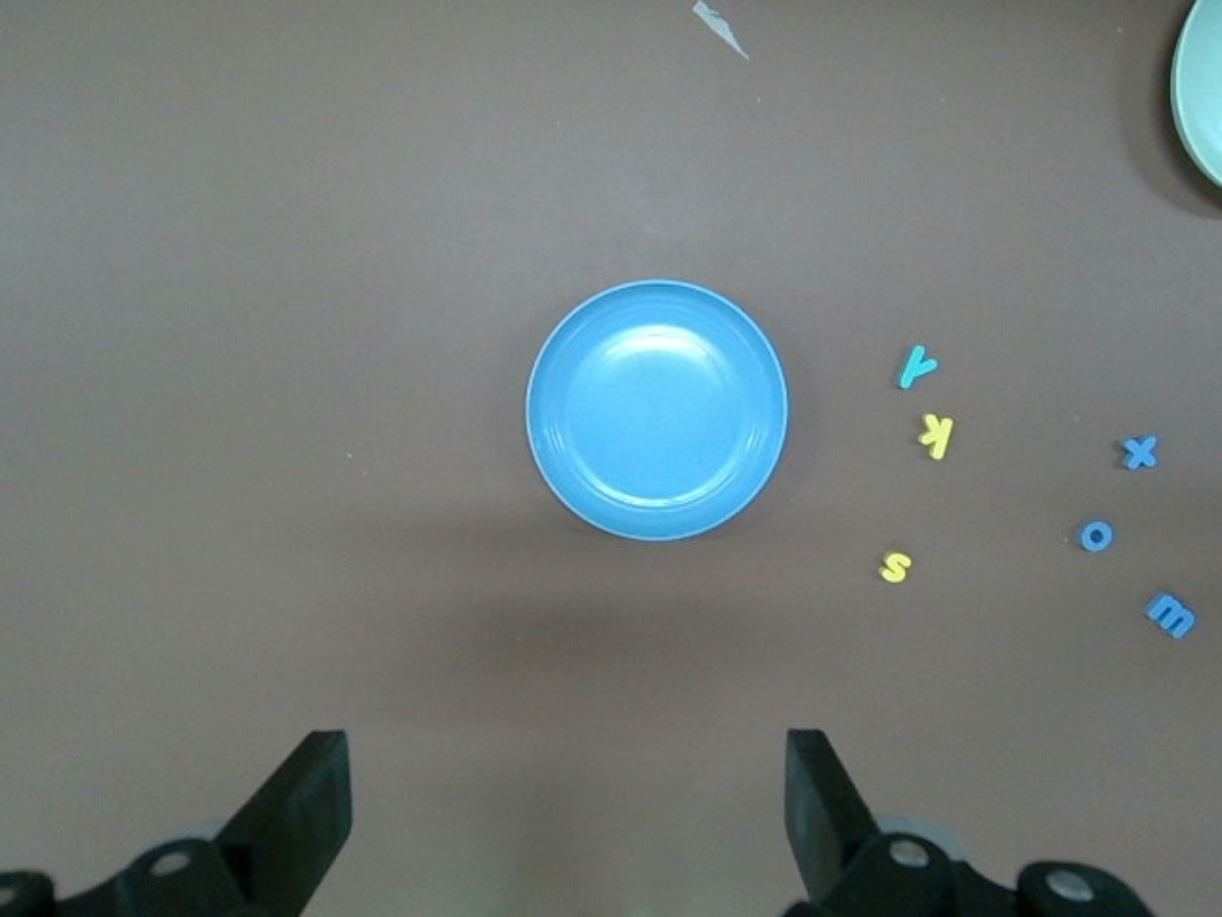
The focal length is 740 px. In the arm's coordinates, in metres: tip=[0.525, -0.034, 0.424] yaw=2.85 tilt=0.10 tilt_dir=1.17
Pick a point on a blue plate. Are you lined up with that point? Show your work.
Blue plate: pixel (653, 409)
Spot straight below the gripper: (609, 446)
Offset right in the image ≈ 0.034 m
Offset up in the image ≈ 0.028 m
Image right, in the arm's axes = (cos(yaw), sin(yaw)) = (cos(2.85), sin(2.85)) = (-0.958, 0.287)
Image up, in the arm's axes = (-sin(yaw), cos(yaw)) = (-0.287, -0.958)
Move = offset right × image right + offset up × image up = 0.034 × (-0.958, 0.287) + 0.028 × (-0.287, -0.958) = (-0.041, -0.017) m
Goal = tip + move = (0.525, -0.034) + (-0.041, -0.017) = (0.484, -0.051) m
Length of the move = √((-0.041)² + (-0.017)²) = 0.044 m
Lined up (within 0.02 m)? 0.044 ≥ 0.02, so no
